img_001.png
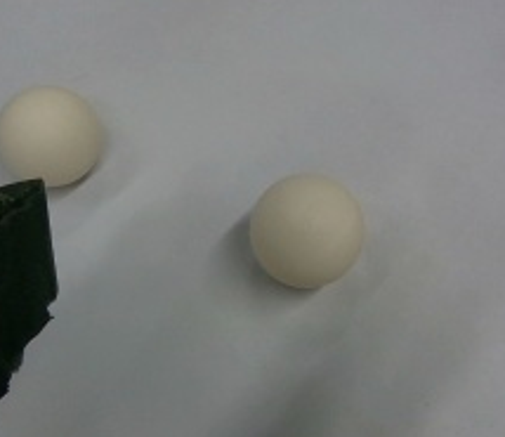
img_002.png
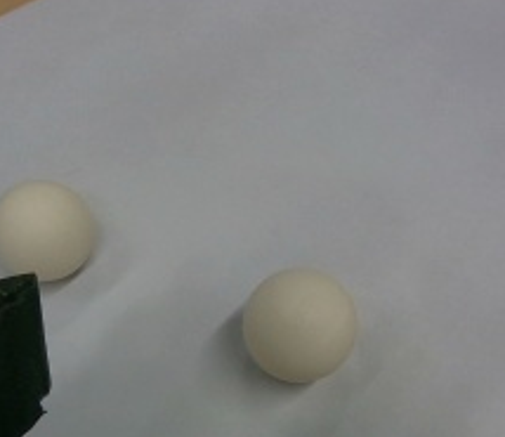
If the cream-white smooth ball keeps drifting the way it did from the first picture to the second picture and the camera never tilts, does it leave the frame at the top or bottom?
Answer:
Bottom
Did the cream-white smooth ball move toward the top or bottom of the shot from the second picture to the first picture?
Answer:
Top
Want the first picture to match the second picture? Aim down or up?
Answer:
Up
